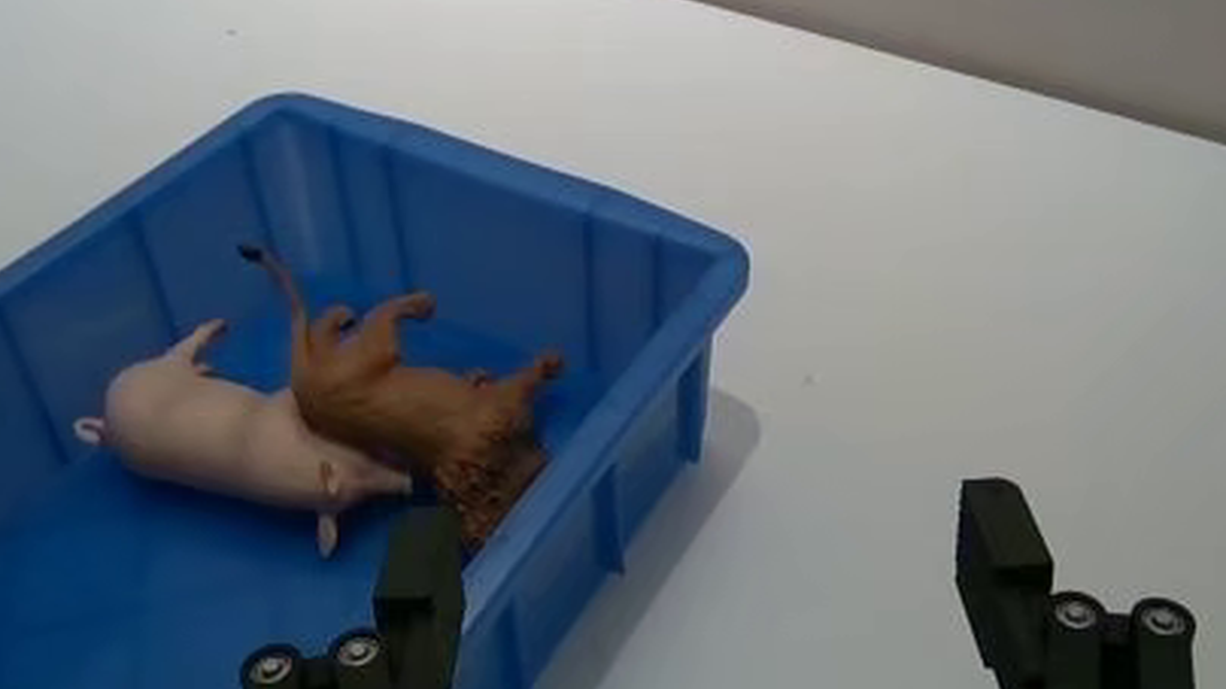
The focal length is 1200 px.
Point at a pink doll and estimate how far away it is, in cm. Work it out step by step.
Location: (223, 429)
Endpoints: (131, 365), (336, 536)
Span in pixels = √((336 − 131)² + (536 − 365)²) = 267 px
True span ≈ 7.9 cm
Distance = focal length × true span ÷ span in pixels = 1200 × 7.9 ÷ 267 = 35.5 cm
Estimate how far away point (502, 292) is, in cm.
38.9
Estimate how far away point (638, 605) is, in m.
0.33
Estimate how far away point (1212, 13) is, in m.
0.49
